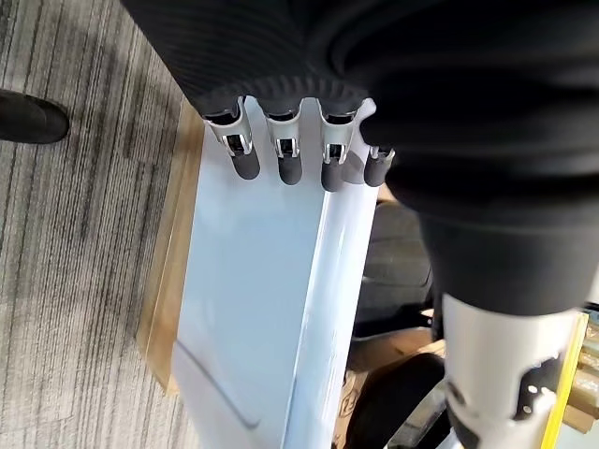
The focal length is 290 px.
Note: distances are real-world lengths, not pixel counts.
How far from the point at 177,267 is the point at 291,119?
39.0 centimetres

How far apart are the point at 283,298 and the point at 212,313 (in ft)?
0.42

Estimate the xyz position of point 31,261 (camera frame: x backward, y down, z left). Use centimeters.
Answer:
(-47.9, 3.3, 44.8)

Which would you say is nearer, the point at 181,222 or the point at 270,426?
the point at 270,426

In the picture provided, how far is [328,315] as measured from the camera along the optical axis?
150 mm

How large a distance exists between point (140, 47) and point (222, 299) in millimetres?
518

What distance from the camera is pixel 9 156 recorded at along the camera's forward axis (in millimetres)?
446

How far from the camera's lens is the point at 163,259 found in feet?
1.71

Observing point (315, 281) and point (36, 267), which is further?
point (36, 267)

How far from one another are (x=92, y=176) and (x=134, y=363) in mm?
368

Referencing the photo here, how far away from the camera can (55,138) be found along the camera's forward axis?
46.2cm

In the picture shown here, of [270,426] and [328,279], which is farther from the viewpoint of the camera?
[270,426]

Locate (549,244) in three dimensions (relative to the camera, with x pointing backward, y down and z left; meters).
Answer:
(-0.050, 0.001, -0.041)

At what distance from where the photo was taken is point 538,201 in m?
0.05

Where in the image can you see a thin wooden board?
[168, 282]

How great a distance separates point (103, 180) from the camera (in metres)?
0.52

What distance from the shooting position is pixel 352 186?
0.15 meters

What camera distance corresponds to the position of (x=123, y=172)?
0.53 meters
